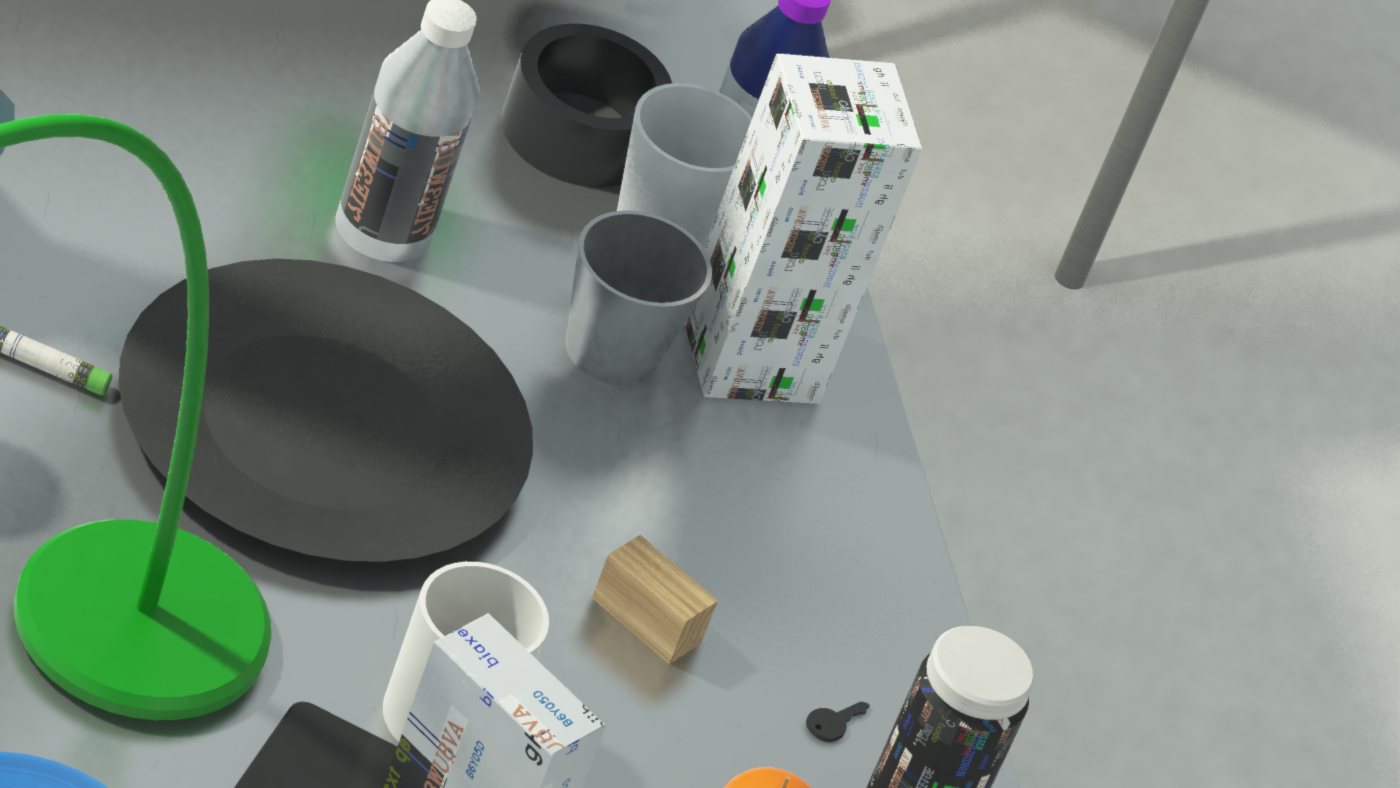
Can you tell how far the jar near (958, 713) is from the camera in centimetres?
Approximately 279 centimeters
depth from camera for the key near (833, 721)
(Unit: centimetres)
Approximately 295 centimeters
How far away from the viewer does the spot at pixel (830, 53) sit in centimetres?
Approximately 474 centimeters
